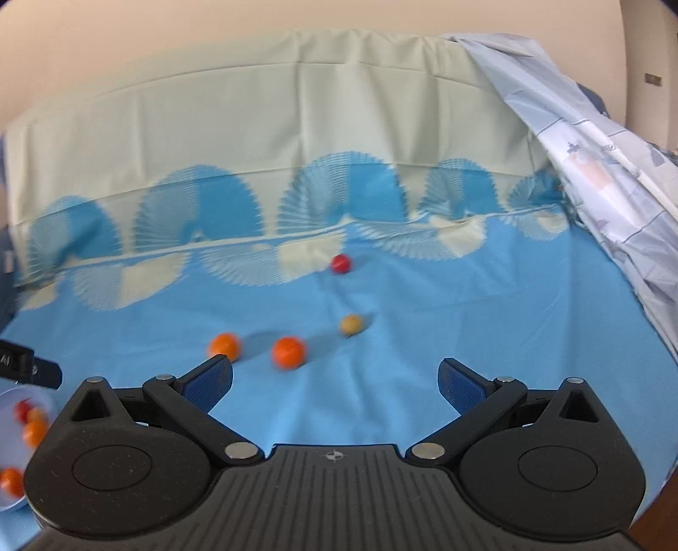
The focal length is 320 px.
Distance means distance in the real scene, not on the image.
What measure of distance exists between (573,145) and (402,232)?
47.4cm

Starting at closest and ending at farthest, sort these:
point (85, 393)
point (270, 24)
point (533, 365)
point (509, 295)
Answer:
point (85, 393), point (533, 365), point (509, 295), point (270, 24)

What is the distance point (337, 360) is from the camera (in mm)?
351

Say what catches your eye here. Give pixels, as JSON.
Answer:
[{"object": "pale printed cloth", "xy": [601, 160]}, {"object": "pale blue plate", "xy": [8, 504]}]

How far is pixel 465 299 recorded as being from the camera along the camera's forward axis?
0.434m

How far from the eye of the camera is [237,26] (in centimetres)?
48.7

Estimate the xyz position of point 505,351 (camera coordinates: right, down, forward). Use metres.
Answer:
(0.208, 0.081, 0.344)

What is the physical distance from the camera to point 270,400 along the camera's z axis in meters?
0.307

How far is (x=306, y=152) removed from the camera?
0.576 metres

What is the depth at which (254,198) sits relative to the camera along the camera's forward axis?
58.1 cm

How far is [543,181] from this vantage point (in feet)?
2.349

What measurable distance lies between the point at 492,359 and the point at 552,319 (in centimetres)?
13.2

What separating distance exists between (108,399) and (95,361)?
0.396 m

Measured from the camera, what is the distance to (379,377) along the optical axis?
1.071ft

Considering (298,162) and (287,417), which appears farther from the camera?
(298,162)

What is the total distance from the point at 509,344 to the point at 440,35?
2.478ft

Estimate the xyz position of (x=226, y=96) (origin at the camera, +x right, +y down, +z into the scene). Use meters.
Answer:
(-0.206, -0.355, 0.498)

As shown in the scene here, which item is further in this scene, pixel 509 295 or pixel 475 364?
pixel 509 295
